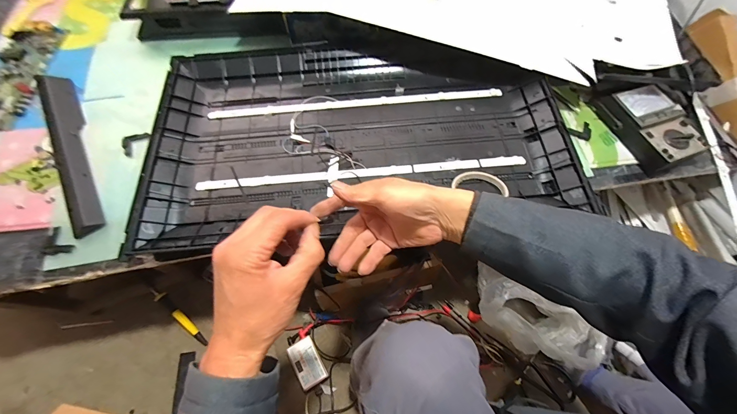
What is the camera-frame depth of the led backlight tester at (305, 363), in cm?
67.7
